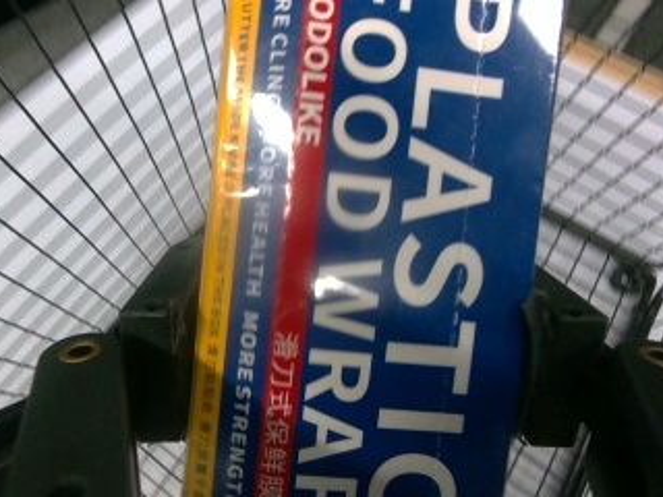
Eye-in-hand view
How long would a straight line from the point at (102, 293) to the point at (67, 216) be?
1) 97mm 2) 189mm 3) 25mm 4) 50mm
4
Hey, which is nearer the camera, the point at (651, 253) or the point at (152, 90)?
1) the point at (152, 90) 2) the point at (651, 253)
1
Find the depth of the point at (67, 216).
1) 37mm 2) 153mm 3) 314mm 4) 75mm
2
